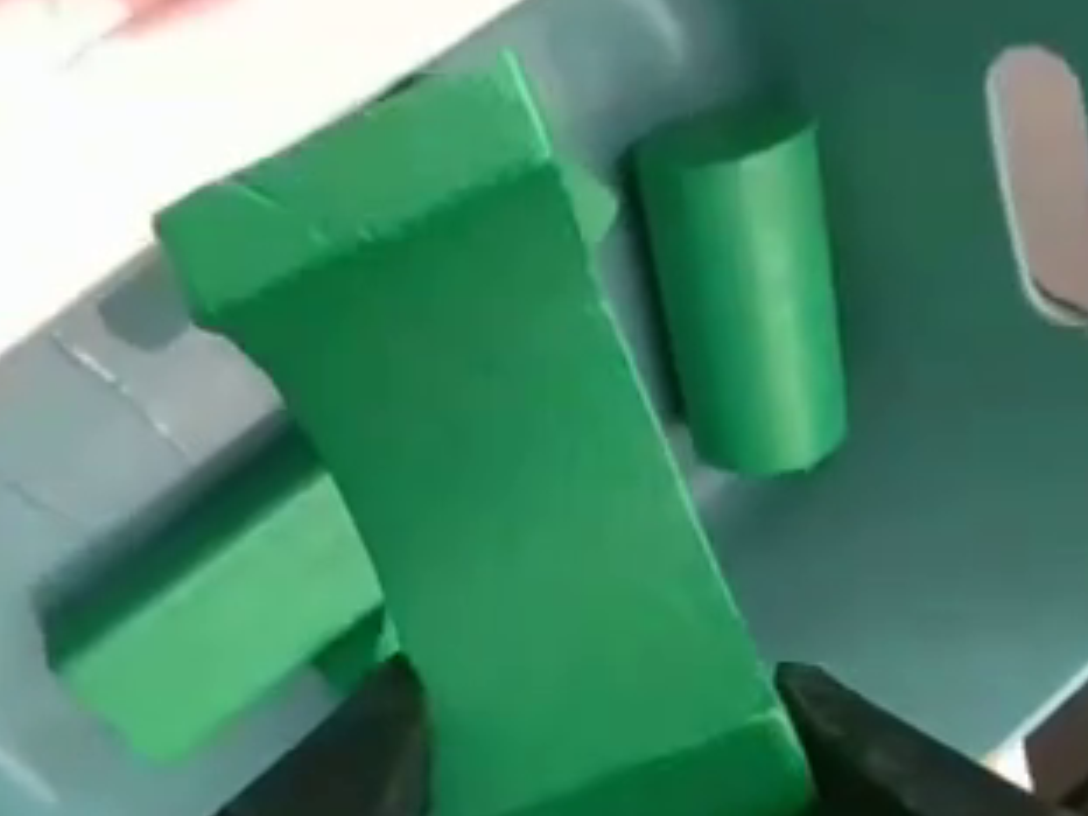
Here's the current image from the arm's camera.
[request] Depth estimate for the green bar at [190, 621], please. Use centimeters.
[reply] It's about 19.0 cm away.
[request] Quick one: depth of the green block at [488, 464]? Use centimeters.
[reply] Roughly 9.2 cm.
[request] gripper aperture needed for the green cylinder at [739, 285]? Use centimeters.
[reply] My estimate is 3.2 cm.
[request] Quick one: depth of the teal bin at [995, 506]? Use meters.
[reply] 0.206 m or so.
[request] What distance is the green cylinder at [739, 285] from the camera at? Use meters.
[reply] Close to 0.203 m.
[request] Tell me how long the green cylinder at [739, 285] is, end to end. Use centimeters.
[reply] Best guess, 6.7 cm.
